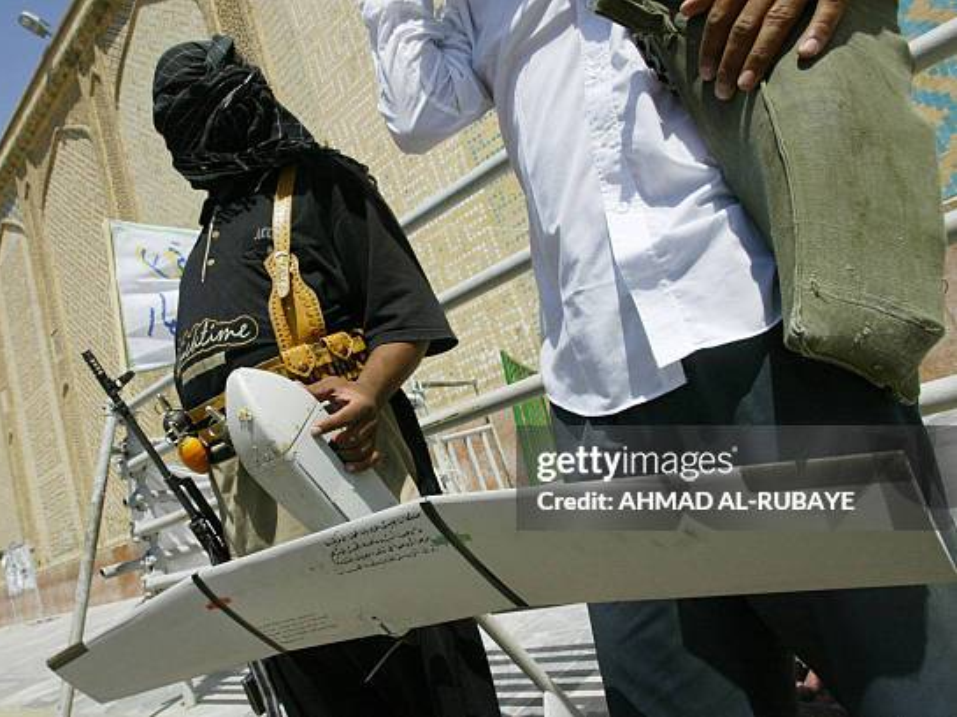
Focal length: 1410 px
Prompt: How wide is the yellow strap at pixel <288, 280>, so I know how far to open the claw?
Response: approximately 5.2 cm

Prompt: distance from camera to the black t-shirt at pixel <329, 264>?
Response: approximately 247.0 cm

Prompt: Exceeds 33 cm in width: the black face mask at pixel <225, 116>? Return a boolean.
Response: false

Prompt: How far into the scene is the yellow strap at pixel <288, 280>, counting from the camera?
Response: approximately 242.8 cm

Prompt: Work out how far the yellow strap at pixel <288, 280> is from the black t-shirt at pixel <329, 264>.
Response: approximately 8.5 cm

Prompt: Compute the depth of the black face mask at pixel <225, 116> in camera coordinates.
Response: approximately 257.7 cm

